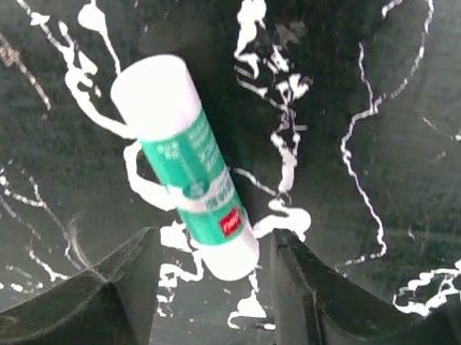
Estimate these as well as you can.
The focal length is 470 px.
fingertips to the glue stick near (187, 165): 3 centimetres
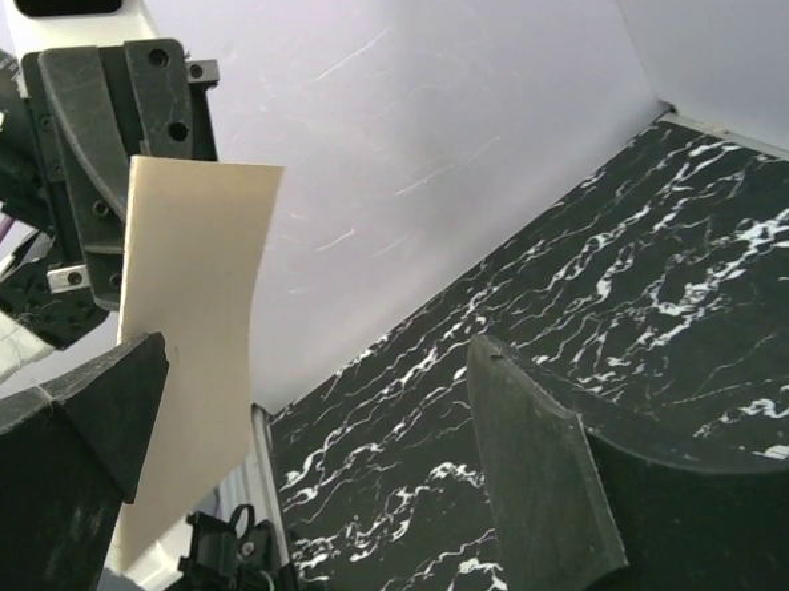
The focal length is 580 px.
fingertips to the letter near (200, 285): 3 centimetres
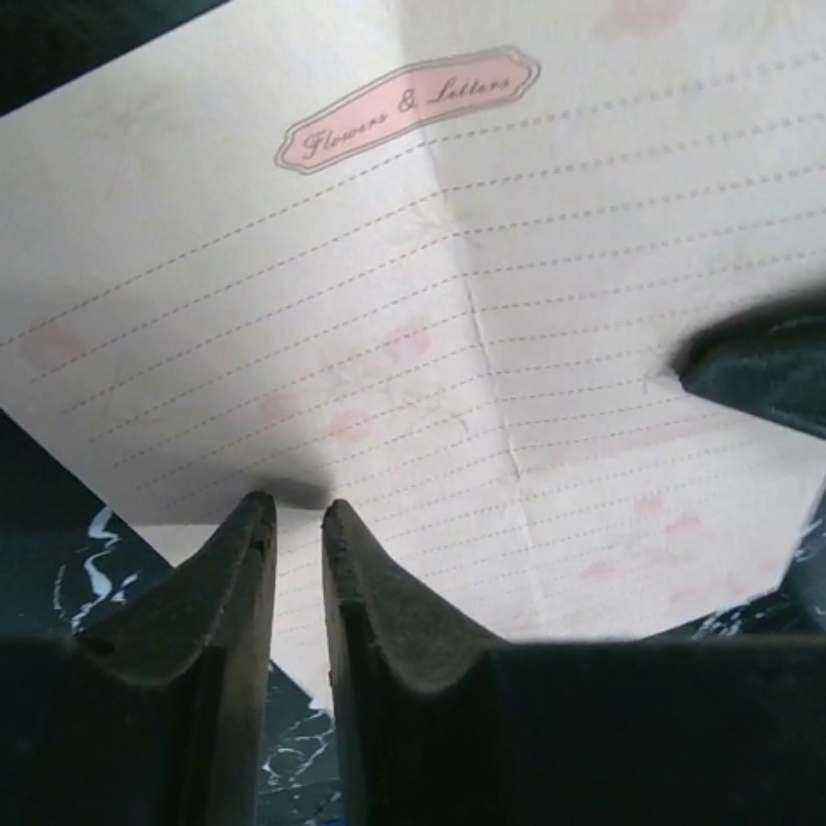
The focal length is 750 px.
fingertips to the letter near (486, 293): 6 centimetres
